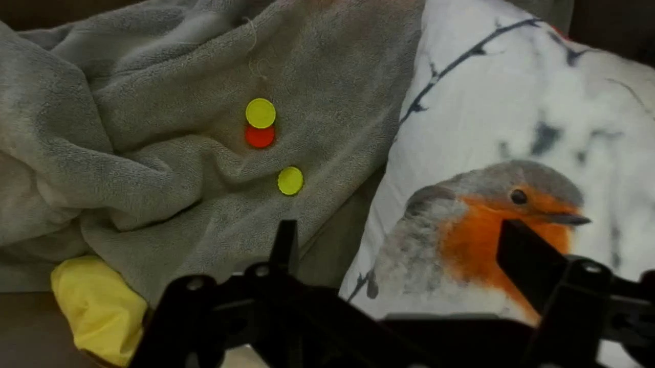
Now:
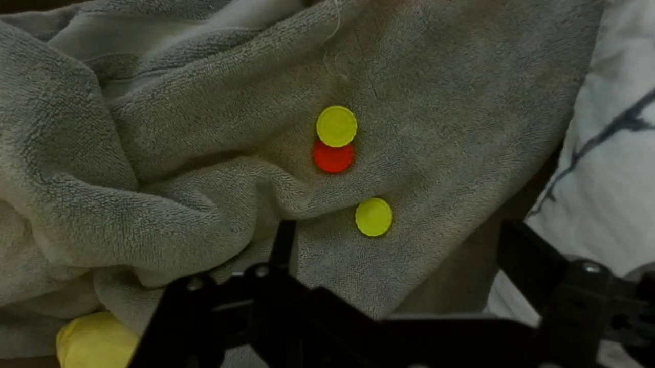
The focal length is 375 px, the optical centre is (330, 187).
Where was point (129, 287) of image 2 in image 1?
[107, 229]
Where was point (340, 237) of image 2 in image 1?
[267, 197]
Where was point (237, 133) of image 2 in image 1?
[186, 116]
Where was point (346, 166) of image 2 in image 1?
[269, 143]
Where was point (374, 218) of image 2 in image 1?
[290, 181]
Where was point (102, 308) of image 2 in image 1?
[87, 250]
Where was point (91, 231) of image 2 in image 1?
[79, 178]
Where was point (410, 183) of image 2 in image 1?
[315, 155]
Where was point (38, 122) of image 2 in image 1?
[45, 103]
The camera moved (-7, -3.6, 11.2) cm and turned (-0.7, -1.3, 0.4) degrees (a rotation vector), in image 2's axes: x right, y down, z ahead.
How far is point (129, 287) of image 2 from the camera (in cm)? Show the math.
Same point in image 1: (107, 229)
Lens distortion: small
Corrected for the turn = (107, 229) rotated by (0.7, 1.3, -0.4) degrees = (119, 225)
Parallax in y = 225 − 287 = -62 px
Pixels from centre = 225 − 187 = 38 px
Depth = (focal length × move down − pixels from centre × move ahead) / parallax = (375 × (-3.6) − 38 × 11.2) / (-62) = (-1350 − 425.6) / (-62) = -1775.6 / (-62) = 28.6 cm
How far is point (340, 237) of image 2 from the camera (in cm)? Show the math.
Same point in image 1: (267, 197)
Lens distortion: small
Corrected for the turn = (267, 197) rotated by (0.7, 1.3, -0.4) degrees = (276, 193)
Parallax in x = 276 − 340 = -64 px
Pixels from centre = 276 − 330 = -54 px
Depth = (focal length × move right − pixels from centre × move ahead) / parallax = (375 × (-7) − (-54) × 11.2) / (-64) = (-2625 − (-604.8)) / (-64) = -2020.2 / (-64) = 31.6 cm
